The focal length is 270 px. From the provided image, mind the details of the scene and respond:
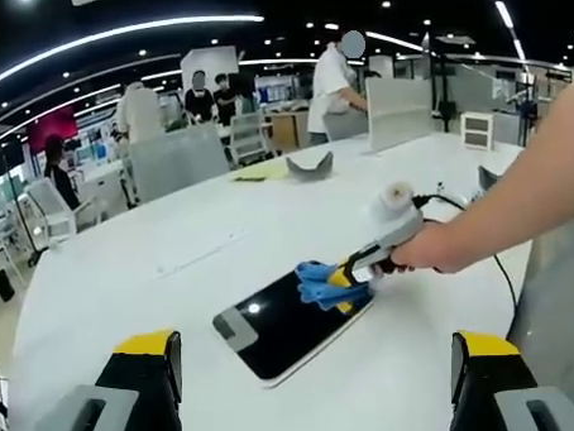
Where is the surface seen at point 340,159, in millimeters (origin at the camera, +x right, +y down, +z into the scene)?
(243, -254, 1193)

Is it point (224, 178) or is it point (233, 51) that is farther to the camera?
point (233, 51)

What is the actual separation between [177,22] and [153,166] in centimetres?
378.2

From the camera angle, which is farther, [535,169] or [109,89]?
[109,89]

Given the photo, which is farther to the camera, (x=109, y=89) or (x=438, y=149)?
(x=109, y=89)

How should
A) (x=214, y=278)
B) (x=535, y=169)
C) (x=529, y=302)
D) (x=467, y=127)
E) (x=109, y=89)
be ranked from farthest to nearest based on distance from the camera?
(x=109, y=89)
(x=467, y=127)
(x=214, y=278)
(x=529, y=302)
(x=535, y=169)

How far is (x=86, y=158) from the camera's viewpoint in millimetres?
5006

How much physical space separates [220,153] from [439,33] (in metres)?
5.990

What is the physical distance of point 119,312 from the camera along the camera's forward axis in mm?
442

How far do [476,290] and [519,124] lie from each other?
458.4cm

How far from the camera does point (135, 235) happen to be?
76.4cm

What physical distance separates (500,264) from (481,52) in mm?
6799

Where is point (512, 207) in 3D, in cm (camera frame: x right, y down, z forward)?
(22.5, -0.8, 20.0)

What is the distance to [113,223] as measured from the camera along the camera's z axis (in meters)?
0.908

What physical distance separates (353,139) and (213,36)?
16.235 ft

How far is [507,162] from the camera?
3.090ft

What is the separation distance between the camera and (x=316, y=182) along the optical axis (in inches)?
37.12

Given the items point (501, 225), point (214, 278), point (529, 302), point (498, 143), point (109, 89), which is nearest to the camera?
point (501, 225)

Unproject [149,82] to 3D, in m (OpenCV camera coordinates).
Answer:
(-3.403, -3.191, 5.349)

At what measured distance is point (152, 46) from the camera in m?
4.209

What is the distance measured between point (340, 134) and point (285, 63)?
468.9cm

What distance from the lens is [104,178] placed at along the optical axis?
2.194 m

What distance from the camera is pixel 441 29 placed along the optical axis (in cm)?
404.2
